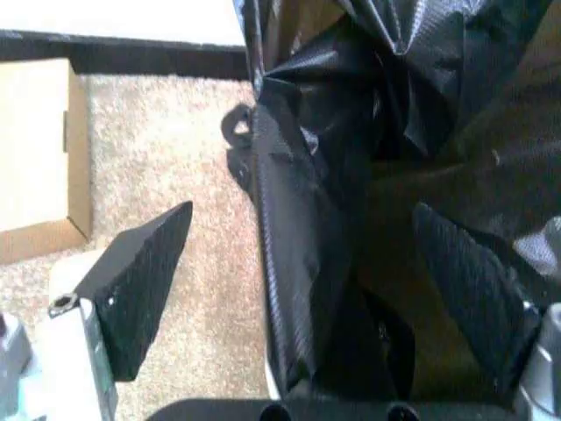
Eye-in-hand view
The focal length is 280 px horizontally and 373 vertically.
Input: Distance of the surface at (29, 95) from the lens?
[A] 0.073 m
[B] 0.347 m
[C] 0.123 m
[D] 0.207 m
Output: [B]
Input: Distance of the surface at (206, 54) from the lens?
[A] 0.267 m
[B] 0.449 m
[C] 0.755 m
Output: [B]
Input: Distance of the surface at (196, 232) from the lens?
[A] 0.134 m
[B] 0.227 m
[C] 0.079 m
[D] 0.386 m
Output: [D]
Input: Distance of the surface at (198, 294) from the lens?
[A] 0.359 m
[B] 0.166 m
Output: [A]
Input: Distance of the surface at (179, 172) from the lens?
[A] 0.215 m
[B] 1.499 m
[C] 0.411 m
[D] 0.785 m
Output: [C]
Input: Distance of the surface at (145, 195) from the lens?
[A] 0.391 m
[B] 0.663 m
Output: [A]
